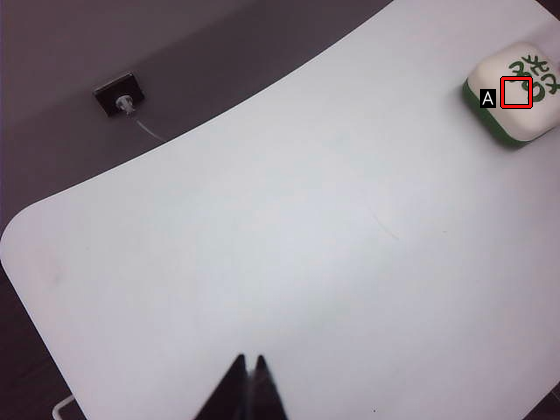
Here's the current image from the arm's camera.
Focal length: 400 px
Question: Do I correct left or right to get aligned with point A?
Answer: right

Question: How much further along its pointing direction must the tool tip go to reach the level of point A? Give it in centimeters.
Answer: 37.2

